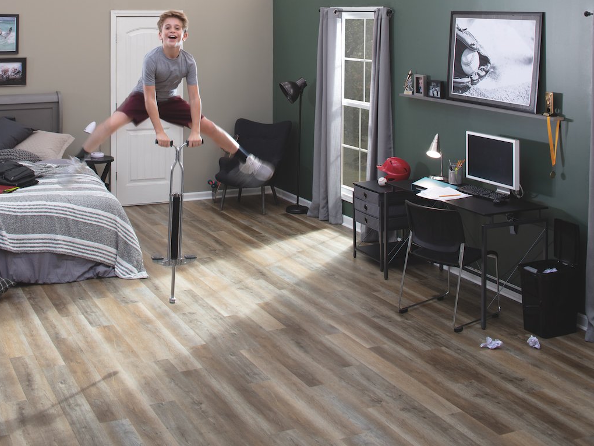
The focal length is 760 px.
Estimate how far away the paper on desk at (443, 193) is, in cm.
570.3
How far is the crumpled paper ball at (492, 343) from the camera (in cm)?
485.2
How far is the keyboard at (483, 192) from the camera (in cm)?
562.9
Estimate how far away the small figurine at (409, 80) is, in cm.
644.9
